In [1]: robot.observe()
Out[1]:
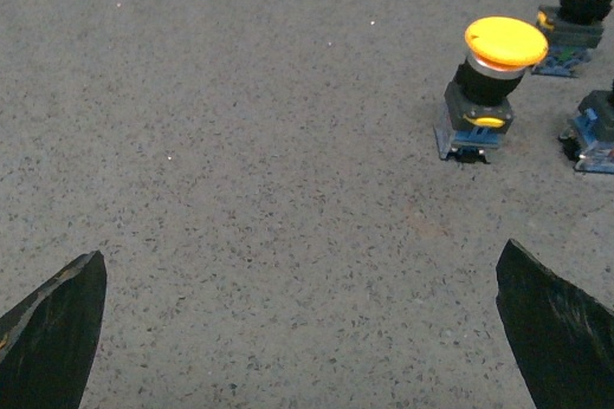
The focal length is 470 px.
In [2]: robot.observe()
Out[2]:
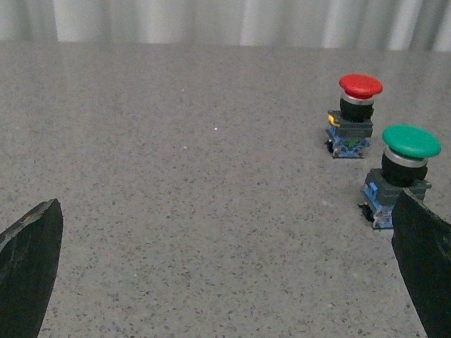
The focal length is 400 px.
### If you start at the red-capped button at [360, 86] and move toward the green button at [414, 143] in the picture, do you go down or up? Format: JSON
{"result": "down"}

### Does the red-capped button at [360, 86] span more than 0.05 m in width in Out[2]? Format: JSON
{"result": false}

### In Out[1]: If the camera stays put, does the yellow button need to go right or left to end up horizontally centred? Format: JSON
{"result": "left"}

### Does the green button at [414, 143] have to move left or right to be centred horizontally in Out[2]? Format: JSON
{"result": "left"}

